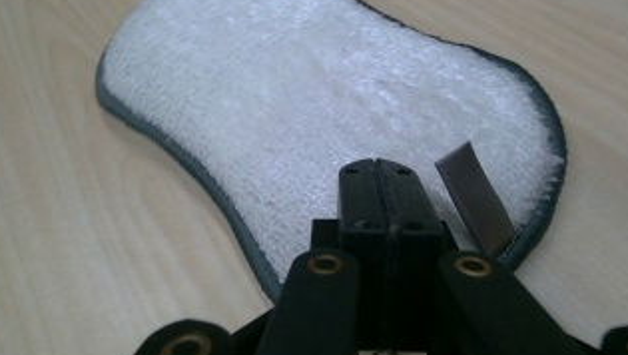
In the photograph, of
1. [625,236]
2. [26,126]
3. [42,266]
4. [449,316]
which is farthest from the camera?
[26,126]

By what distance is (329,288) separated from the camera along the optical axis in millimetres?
65

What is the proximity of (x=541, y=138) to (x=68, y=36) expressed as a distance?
0.645ft

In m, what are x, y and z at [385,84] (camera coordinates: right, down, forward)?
(0.023, -0.029, 0.134)

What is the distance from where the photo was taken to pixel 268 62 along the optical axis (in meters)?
0.16

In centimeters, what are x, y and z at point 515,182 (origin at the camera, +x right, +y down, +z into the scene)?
(5.8, 0.1, 12.2)

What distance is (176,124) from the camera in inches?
6.09

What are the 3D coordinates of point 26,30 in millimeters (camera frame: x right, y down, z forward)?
(-132, -68, 202)

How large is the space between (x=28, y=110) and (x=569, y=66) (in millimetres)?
206

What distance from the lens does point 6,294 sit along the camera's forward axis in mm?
143

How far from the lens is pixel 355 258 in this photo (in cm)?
7.6

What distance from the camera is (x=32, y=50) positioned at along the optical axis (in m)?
0.20

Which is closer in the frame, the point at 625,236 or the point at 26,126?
the point at 625,236

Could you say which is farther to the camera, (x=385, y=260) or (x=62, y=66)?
(x=62, y=66)

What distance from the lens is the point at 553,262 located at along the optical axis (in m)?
0.12

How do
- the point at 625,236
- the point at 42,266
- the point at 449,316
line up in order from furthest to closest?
the point at 42,266
the point at 625,236
the point at 449,316

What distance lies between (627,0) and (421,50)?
79 mm

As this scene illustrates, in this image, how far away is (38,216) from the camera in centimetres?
15.4

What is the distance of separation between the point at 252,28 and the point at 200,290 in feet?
0.32

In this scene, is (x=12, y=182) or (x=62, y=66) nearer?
(x=12, y=182)

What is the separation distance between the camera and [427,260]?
0.07 metres

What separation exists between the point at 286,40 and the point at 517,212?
10.0 cm

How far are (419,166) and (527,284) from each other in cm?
4.2
